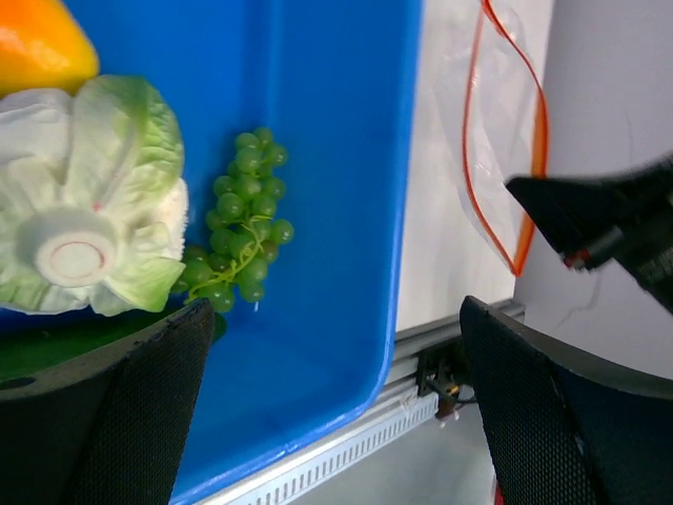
Quick one: lateral offset from the jaws to the cucumber?
(A) 15.2 centimeters left (B) 15.2 centimeters right
A
Does the end effector need a leftward or rightward shift to align with the cabbage?
(A) right (B) left
B
Find: distance between gripper tips and the orange-yellow fruit.
(A) 17.2 centimeters (B) 30.0 centimeters
A
Left or right: which way must the jaws travel to line up with the grapes?
(A) right (B) left
B
do i go right to grab the food?
(A) No (B) Yes
A
